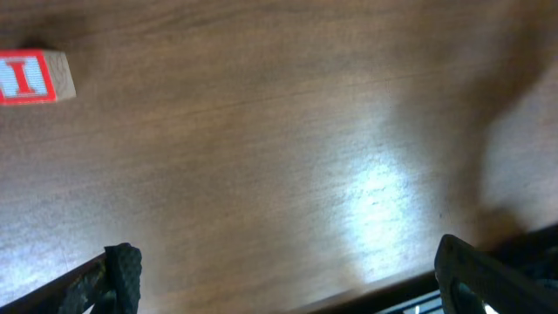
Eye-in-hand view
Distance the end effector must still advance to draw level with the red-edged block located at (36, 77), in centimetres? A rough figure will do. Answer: Around 10 cm
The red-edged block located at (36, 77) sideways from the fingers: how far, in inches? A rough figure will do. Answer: 6 in to the left
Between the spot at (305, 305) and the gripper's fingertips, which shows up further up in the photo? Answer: The gripper's fingertips
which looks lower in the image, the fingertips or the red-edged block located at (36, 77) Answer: The fingertips
